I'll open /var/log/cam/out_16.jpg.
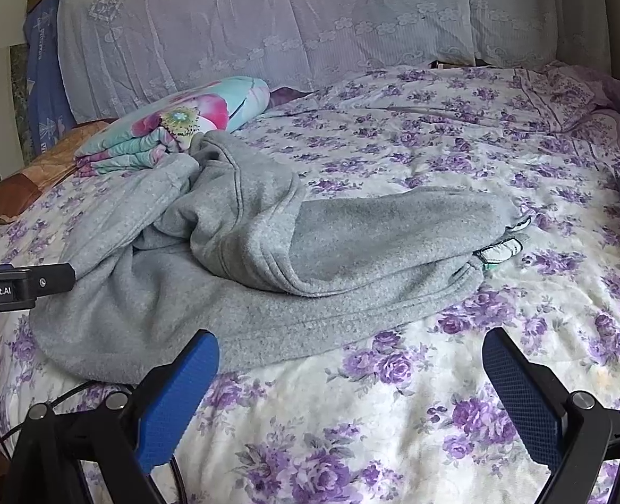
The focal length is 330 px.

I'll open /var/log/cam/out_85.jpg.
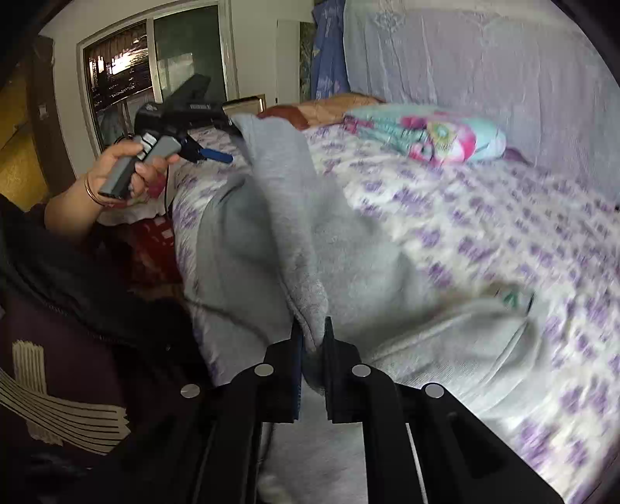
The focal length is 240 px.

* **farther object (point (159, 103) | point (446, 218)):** point (446, 218)
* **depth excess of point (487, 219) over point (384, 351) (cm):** 20.3
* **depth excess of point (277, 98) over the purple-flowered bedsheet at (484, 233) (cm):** 119.7
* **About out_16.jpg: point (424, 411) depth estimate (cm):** 15.7
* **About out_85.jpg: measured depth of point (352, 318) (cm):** 17.2
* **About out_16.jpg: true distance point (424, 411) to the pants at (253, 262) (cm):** 14.0
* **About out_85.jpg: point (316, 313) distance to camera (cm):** 11.1
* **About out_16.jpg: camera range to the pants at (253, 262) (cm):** 21.5
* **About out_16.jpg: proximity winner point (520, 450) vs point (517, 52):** point (520, 450)
